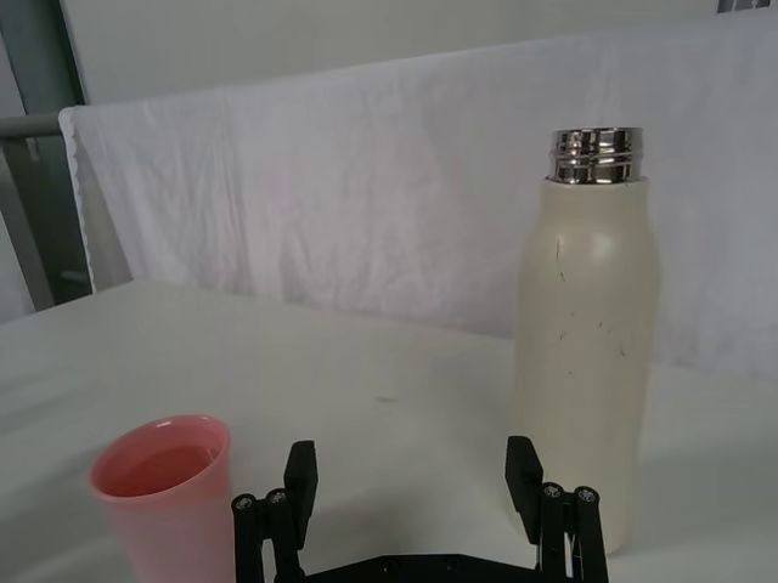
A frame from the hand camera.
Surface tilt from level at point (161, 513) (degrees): 84°
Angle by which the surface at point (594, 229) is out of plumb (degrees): 17°
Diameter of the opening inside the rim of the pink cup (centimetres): 6.1 cm
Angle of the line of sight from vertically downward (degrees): 71°
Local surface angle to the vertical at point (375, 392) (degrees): 90°
